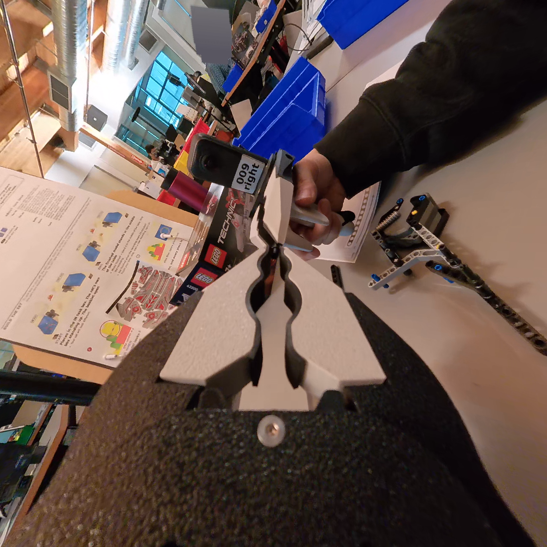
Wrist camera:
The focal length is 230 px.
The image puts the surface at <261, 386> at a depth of 32.9 centimetres.
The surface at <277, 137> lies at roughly 49.0 centimetres from the camera.
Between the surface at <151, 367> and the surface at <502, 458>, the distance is 21.6 centimetres.
